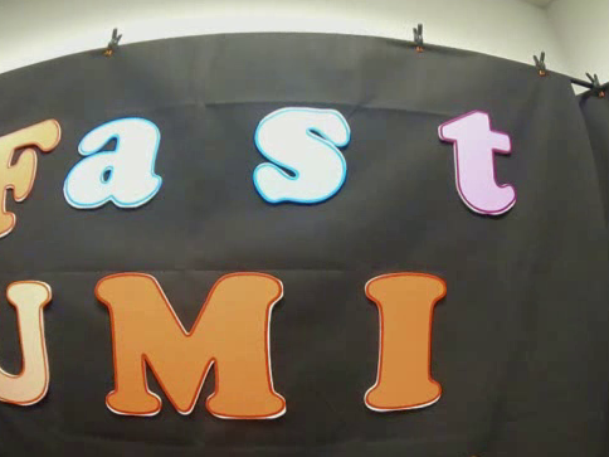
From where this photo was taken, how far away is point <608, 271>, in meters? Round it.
Close to 0.86 m.
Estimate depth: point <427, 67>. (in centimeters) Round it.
Somewhere near 99 cm.
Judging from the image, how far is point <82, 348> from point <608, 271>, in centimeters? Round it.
They're about 128 cm apart.
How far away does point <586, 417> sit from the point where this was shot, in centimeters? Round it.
That's 71 cm.
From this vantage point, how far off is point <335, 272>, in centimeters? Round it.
Roughly 81 cm from the viewpoint.
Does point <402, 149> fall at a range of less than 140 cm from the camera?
yes
